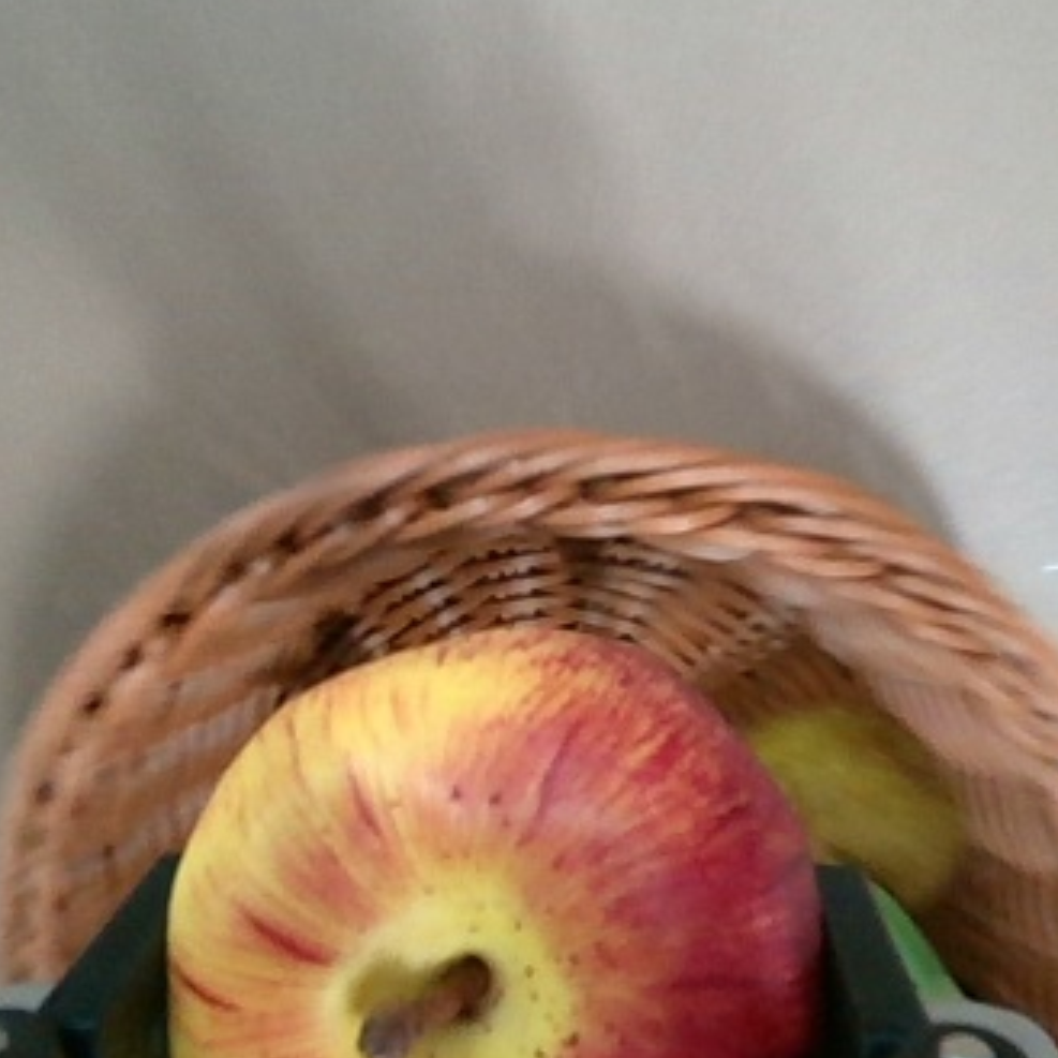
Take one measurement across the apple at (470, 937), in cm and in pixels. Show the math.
Real size ≈ 6.5 cm
Edge pixels: (168, 937), (821, 937)
Size in the image = 821 - 168 = 653 px
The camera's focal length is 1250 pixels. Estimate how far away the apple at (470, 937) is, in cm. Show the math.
Depth = focal length · real size / size in the image = 1250 · 6.5 / 653 = 12.4 cm
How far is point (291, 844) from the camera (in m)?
0.12
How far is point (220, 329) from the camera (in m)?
0.28
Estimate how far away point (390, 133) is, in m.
0.27
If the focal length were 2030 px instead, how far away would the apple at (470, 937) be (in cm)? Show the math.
Depth = focal length · real size / size in the image = 2030 · 6.5 / 653 = 20.2 cm
